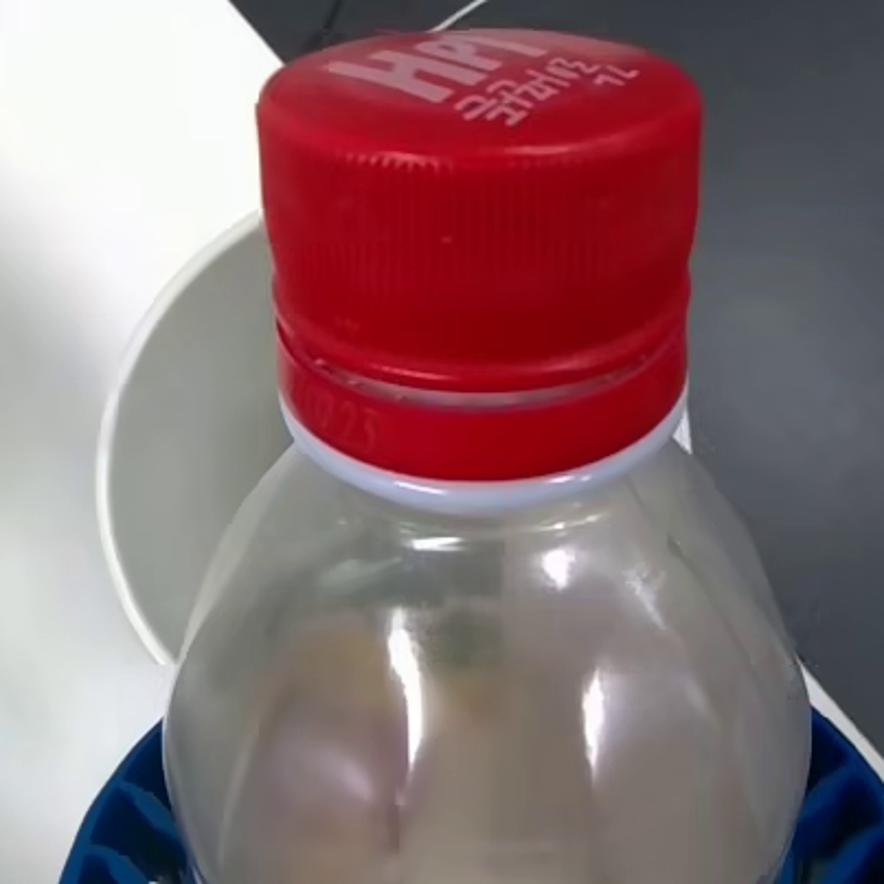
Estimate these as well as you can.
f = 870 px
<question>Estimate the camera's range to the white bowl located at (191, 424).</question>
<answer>13.7 inches</answer>
